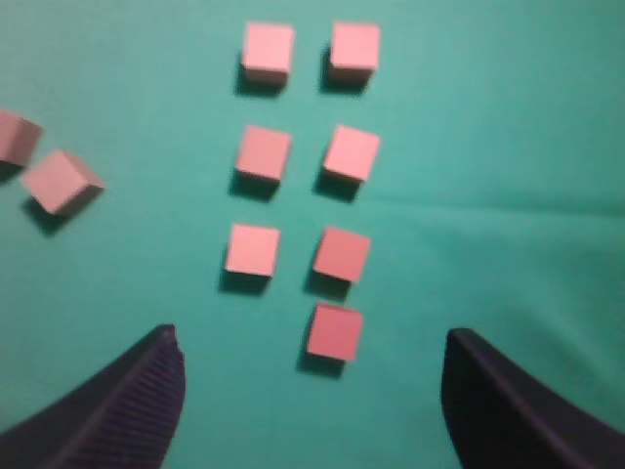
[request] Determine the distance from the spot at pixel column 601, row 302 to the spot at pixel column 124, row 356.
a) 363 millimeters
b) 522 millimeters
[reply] a)
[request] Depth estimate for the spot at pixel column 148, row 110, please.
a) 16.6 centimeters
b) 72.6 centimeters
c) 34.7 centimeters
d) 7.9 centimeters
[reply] c)
